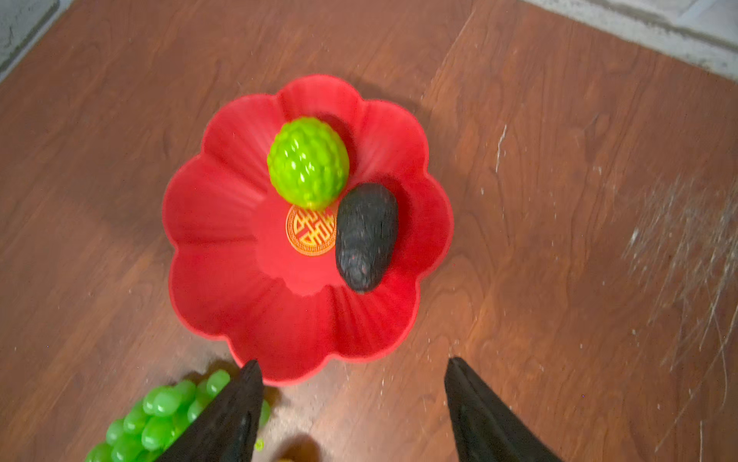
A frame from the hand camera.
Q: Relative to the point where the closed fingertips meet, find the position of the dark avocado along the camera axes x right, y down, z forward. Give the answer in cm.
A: (1.2, -5.1, 11.9)
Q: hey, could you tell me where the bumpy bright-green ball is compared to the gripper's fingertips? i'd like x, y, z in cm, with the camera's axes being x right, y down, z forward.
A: (-3.7, -10.4, 12.4)
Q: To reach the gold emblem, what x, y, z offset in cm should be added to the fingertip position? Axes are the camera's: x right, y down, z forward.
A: (-4.7, -5.0, 18.1)
